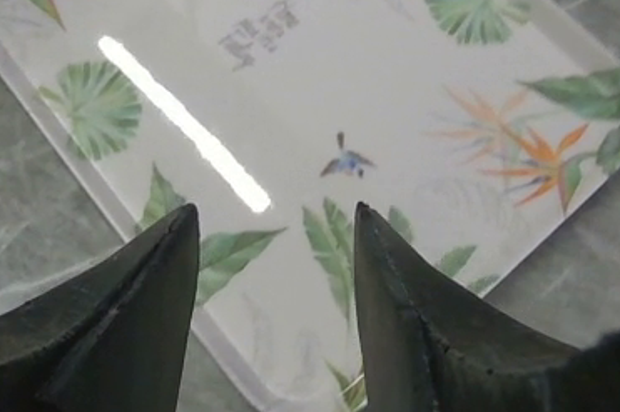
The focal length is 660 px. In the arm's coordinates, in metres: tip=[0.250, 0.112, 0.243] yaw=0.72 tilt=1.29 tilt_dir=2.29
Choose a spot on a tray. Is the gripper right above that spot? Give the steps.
Tray: pixel (274, 70)
Where the gripper would land: (289, 342)
Gap right in the picture ≈ -0.011 m
Gap up in the picture ≈ 0.167 m
Picture right, in the arm's axes = (cos(yaw), sin(yaw)) = (cos(0.72), sin(0.72)) = (0.752, 0.659)
Picture up, in the arm's axes = (-sin(yaw), cos(yaw)) = (-0.659, 0.752)
Move = gap right · picture right + gap up · picture up = -0.011 · (0.752, 0.659) + 0.167 · (-0.659, 0.752) = (-0.118, 0.118) m
Goal = tip + move = (0.250, 0.112) + (-0.118, 0.118) = (0.132, 0.230) m
Distance to move = √((-0.118)² + 0.118²) = 0.167 m
Lined up (within 0.02 m)? 0.167 ≥ 0.02, so no
